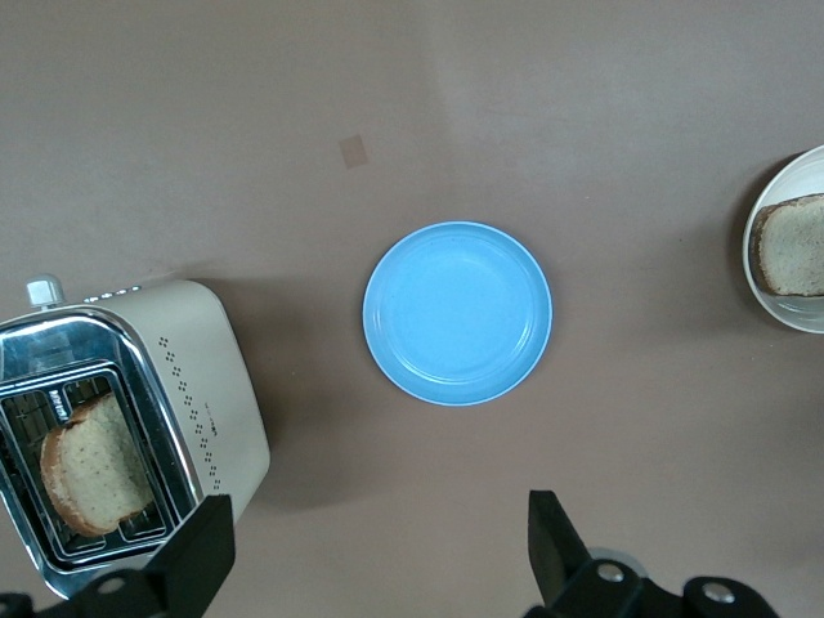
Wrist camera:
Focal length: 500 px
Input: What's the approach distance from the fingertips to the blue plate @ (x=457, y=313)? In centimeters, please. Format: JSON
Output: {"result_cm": 38.3}
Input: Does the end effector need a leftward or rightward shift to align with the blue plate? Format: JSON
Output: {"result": "right"}
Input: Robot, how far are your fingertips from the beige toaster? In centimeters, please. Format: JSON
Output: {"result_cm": 32.7}
